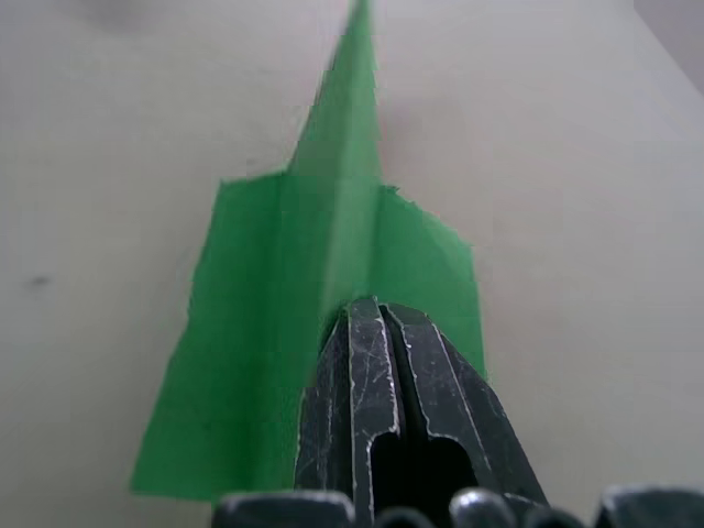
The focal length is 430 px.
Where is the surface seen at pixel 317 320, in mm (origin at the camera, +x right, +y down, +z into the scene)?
(-9, 14, 103)

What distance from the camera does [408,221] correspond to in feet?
0.447

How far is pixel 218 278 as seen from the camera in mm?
127

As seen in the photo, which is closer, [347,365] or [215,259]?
[347,365]

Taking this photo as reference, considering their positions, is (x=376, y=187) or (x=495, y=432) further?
(x=376, y=187)

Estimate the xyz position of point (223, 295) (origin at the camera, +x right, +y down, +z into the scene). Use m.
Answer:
(-0.037, 0.010, 0.124)

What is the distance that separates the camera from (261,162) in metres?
0.153

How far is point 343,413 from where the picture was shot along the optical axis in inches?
2.37

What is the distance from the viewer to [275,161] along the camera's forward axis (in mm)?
154

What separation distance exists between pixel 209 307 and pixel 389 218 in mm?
60

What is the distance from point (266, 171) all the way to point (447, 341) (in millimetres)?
101

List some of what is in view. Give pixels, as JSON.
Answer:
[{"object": "paper airplane", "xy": [329, 241]}]

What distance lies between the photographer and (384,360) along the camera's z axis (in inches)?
2.66

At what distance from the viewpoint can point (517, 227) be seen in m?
0.158

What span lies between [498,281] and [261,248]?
0.079 meters

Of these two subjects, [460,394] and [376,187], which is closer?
[460,394]

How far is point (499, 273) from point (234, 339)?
0.089 m

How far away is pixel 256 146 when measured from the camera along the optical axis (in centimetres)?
15.6
